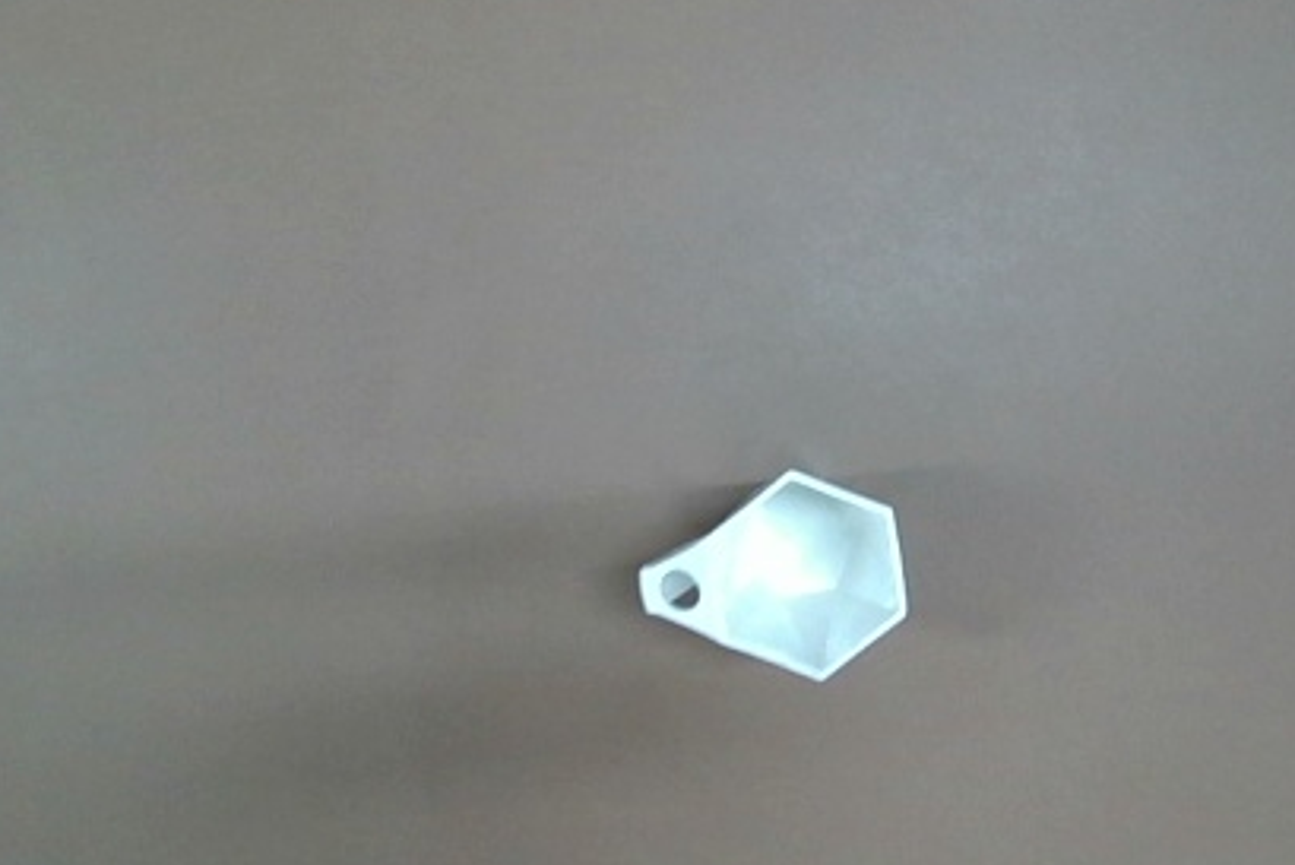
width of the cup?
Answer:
102 mm.
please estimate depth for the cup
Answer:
593 mm.
